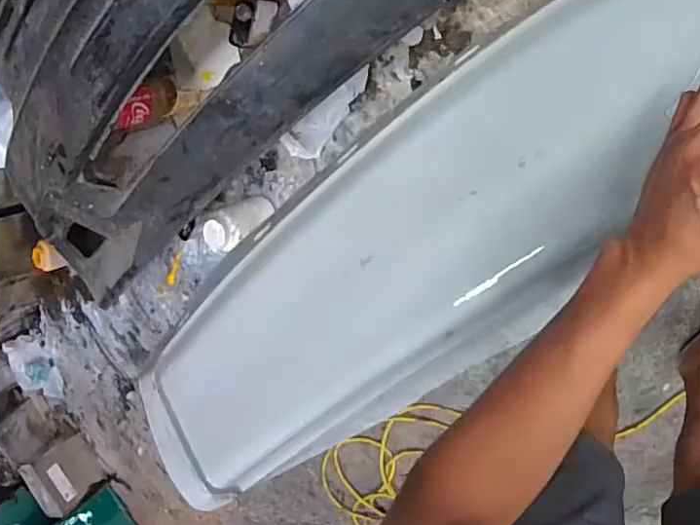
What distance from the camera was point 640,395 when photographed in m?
1.164

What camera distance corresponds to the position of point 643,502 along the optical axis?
1.228 meters

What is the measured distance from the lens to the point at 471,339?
0.610 metres

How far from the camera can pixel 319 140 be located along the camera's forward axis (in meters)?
1.268

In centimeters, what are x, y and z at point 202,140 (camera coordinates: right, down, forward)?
(-24.9, -18.2, 94.4)

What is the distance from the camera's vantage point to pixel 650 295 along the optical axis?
0.339 metres

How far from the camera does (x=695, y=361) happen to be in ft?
3.163

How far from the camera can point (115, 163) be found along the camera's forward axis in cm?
137.1

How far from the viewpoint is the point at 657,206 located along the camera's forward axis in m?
0.334

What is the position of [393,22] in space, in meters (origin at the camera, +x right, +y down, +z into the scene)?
(0.045, -0.327, 0.787)

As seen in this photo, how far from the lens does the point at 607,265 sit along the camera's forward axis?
36.7cm

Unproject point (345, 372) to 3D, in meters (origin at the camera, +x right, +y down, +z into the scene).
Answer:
(-0.009, 0.117, 0.648)
